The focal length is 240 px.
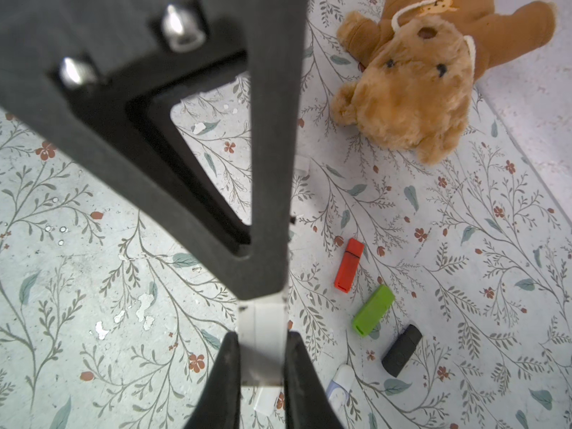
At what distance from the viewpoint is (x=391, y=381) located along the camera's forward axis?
0.27 metres

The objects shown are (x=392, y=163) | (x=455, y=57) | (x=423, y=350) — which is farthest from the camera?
(x=392, y=163)

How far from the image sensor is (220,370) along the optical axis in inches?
2.83

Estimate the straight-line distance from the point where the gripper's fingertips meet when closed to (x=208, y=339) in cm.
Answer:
15.9

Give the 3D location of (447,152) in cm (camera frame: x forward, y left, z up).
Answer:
(27.9, -17.3, 6.3)

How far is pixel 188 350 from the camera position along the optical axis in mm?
219

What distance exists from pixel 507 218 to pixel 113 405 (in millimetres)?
502

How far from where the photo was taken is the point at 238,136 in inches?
10.92

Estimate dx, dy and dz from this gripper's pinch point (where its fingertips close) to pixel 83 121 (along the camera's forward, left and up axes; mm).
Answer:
(-49, 34, 67)

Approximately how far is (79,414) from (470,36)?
0.51 meters

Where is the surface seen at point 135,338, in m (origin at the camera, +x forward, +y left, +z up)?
(0.209, 0.139, -0.106)

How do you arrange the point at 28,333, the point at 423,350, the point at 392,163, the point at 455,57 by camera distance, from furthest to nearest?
the point at 392,163 → the point at 423,350 → the point at 455,57 → the point at 28,333

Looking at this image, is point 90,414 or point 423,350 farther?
point 423,350

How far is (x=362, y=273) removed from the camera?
285mm

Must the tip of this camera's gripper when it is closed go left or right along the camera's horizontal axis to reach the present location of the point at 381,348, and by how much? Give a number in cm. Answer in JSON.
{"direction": "right", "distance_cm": 11.0}

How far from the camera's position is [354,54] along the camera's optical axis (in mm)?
343

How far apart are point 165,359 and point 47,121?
9.01 inches

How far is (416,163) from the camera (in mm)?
341

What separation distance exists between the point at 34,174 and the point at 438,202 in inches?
18.23

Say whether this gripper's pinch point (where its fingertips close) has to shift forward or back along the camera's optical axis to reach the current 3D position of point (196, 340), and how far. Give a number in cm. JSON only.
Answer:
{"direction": "forward", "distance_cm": 12.7}

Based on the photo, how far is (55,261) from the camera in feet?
0.66

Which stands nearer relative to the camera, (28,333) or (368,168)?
(28,333)

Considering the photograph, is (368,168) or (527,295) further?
(527,295)

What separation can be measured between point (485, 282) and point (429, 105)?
223 mm

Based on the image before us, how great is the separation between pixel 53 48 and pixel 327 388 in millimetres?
294

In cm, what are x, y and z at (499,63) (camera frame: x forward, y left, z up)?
(29.9, -24.3, 16.2)

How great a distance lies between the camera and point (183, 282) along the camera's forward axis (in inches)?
9.05
